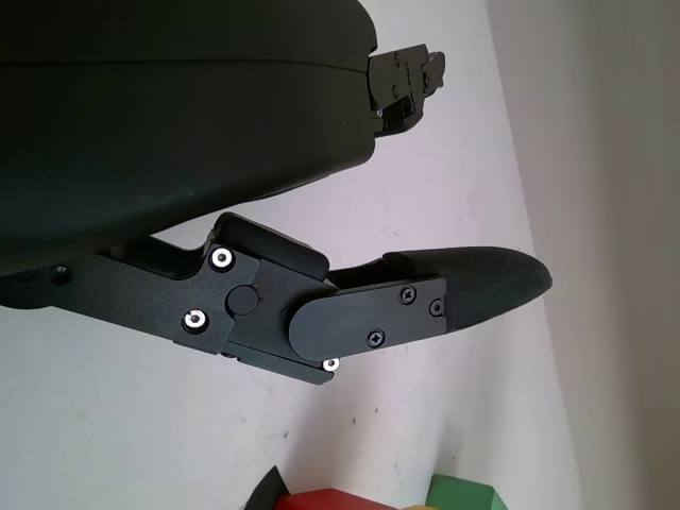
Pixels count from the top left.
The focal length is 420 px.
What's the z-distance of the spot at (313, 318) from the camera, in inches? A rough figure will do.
Roughly 3 in
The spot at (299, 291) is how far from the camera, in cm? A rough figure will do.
Roughly 8 cm
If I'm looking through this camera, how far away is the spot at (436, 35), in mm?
Roughly 311 mm
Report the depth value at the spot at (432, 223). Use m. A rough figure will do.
Roughly 0.29 m
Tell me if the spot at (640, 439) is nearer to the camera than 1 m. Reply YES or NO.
YES
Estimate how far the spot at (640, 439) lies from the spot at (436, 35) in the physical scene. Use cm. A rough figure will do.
Roughly 57 cm
